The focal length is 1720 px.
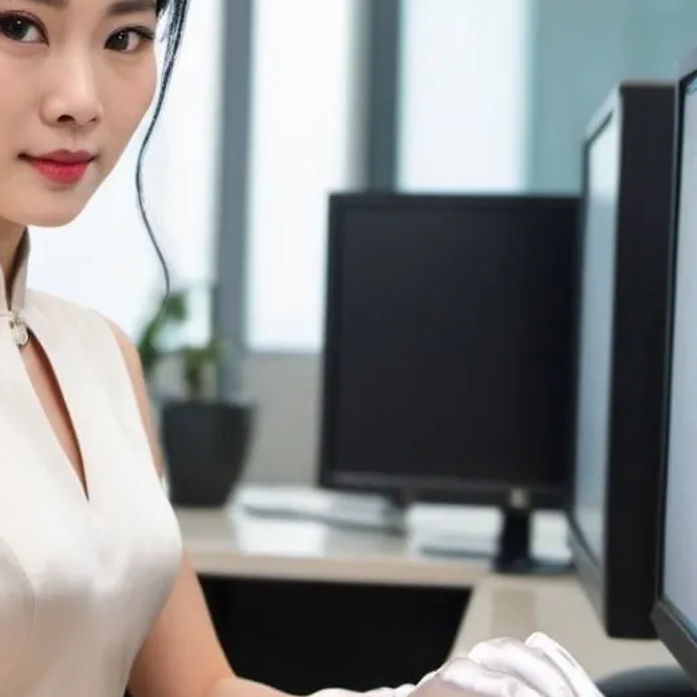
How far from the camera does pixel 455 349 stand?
2.14m

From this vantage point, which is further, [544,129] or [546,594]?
[544,129]

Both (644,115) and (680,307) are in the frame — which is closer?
(680,307)

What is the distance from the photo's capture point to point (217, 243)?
381 cm

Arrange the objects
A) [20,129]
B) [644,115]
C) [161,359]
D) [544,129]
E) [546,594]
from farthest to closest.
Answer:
[544,129] → [161,359] → [546,594] → [644,115] → [20,129]

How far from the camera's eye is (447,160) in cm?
416

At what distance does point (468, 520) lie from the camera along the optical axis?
247cm

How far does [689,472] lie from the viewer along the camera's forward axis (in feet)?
3.64

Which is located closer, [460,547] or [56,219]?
[56,219]

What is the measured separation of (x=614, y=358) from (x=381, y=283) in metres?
0.81

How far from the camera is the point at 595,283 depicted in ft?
5.46

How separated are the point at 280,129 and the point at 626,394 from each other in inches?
102

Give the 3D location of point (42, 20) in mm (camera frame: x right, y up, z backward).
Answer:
(-191, 204, -1078)

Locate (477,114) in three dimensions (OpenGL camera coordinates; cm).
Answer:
(31, 56, -415)

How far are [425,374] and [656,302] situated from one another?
80 cm

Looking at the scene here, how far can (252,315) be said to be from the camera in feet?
12.7

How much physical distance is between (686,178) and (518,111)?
9.83ft

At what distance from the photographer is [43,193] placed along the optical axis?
110cm

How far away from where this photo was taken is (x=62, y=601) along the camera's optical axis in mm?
1081

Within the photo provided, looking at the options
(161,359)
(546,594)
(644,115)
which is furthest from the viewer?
(161,359)

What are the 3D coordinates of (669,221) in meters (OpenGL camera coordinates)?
(0.25, 0.10, -1.34)

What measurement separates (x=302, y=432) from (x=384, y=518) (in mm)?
1481

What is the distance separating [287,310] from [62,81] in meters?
2.80
